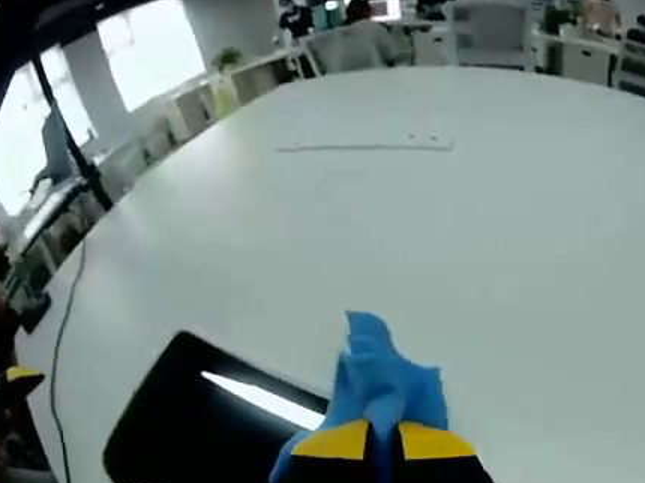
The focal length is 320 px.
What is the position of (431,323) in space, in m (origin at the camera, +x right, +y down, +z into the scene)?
(0.076, 0.057, 0.206)

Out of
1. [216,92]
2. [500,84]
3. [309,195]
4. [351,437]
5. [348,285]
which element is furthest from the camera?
[216,92]

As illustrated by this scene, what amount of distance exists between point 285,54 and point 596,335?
13.280ft

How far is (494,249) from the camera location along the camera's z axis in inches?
9.42

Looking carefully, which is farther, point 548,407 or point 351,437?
point 548,407

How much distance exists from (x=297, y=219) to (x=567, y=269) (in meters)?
0.274

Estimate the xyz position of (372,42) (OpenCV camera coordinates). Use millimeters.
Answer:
(247, -1183, 1585)

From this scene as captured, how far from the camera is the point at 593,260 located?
196 mm

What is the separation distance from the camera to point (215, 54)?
4446 mm

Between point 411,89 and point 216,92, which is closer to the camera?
point 411,89

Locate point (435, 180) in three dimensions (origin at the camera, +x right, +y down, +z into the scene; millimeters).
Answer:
(125, -71, 337)

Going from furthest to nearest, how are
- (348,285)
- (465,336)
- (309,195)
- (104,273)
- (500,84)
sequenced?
(500,84) → (104,273) → (309,195) → (348,285) → (465,336)

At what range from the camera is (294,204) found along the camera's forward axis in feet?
1.240

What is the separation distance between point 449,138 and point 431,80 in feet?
1.325

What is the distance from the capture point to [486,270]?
225mm

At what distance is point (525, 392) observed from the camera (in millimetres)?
146

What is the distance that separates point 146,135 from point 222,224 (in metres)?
4.744

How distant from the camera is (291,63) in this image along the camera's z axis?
390.3 centimetres

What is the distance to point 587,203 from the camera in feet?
0.810

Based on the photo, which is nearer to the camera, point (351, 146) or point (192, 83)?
point (351, 146)

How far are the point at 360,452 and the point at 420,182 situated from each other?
31.3cm

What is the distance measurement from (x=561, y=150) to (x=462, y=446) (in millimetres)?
429

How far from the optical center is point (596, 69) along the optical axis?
1.475 m
